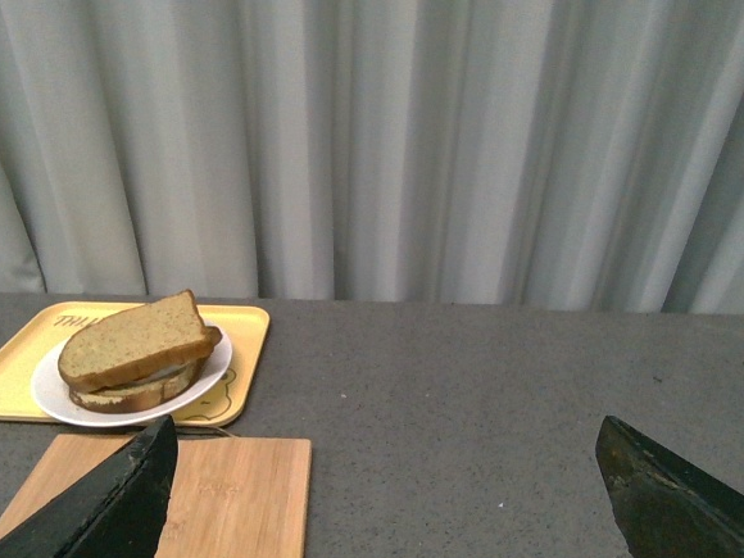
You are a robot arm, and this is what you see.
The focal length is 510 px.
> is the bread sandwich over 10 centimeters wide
Yes
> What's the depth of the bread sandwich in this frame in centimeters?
Approx. 48.9 centimeters
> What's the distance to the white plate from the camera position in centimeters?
Approx. 51.2 centimeters
